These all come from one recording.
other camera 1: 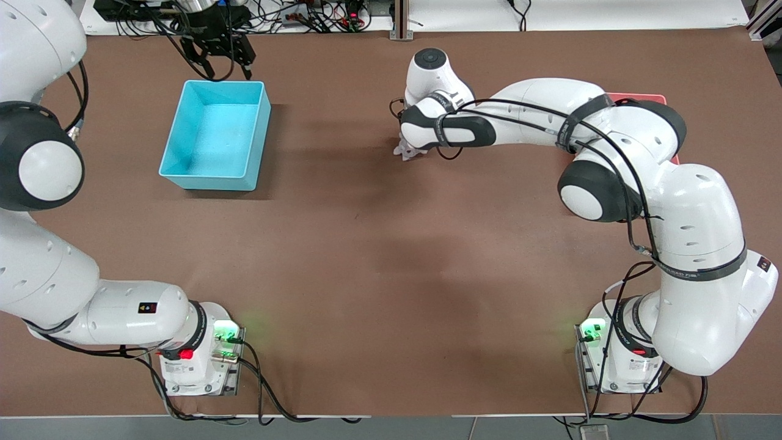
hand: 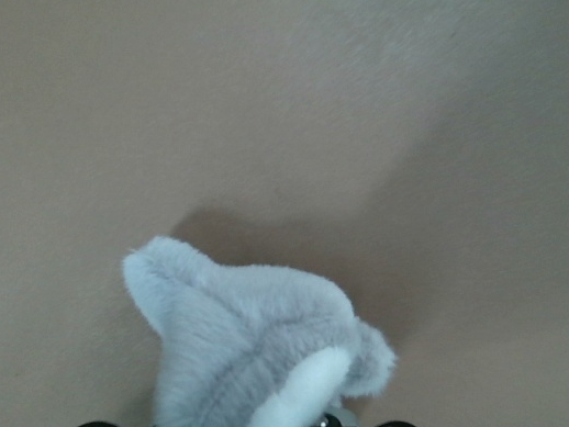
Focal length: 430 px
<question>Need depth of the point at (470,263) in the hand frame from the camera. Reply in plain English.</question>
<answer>The depth at the point at (470,263) in the hand frame is 15.9 centimeters.</answer>
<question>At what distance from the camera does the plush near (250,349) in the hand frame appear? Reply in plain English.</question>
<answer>In camera coordinates, the plush near (250,349) in the hand frame has a depth of 11.8 centimeters.</answer>
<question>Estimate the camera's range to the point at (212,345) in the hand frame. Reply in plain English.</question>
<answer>From where the picture was taken, the point at (212,345) in the hand frame is about 11.9 centimeters away.</answer>
